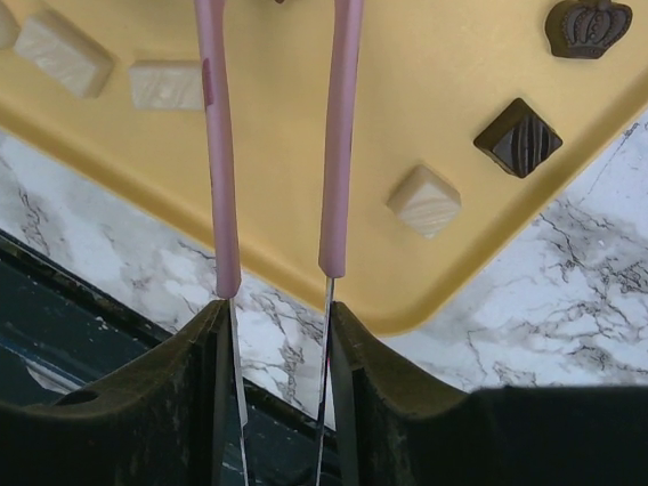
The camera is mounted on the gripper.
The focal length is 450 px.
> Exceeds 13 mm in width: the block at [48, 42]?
yes
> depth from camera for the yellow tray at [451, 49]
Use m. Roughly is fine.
Estimated at 0.19 m.
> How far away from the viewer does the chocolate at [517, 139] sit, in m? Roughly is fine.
Roughly 0.19 m.
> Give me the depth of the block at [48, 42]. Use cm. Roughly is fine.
Around 19 cm.
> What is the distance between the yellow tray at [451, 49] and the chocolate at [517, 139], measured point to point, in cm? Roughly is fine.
approx 5 cm
